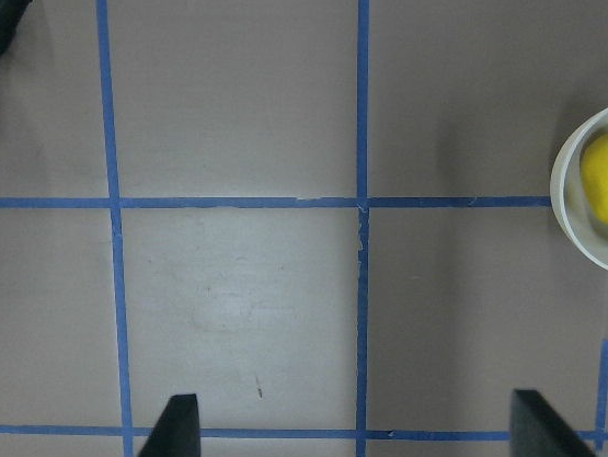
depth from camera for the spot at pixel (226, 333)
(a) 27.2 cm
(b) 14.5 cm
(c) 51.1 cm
c

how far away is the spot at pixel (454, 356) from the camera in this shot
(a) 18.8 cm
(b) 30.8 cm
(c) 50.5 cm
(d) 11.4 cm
c

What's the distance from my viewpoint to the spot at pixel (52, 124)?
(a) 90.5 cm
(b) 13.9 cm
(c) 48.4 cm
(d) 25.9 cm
c

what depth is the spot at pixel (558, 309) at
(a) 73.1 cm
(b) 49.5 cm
b

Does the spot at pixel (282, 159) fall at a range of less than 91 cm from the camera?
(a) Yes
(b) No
a

